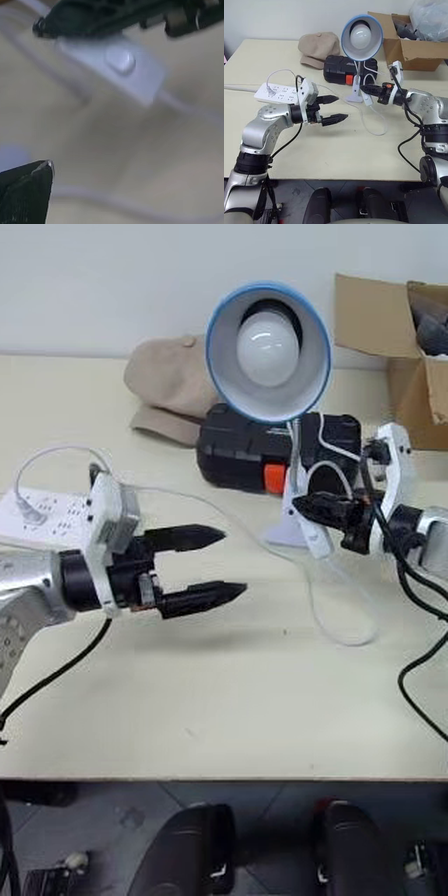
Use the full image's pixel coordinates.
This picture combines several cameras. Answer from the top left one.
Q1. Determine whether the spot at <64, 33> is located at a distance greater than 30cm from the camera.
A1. Nope

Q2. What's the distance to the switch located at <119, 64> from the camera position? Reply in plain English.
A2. The camera is 19.2cm from the switch located at <119, 64>.

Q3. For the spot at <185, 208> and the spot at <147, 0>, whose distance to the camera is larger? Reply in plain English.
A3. The spot at <185, 208> is more distant.

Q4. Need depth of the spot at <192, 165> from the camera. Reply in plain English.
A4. 28.4cm from the camera.

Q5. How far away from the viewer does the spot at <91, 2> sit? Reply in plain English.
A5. I'd say 17.8cm.

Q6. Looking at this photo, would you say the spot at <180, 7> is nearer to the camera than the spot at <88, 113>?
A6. Yep

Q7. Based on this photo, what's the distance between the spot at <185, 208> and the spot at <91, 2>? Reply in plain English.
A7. Close to 14.8cm.

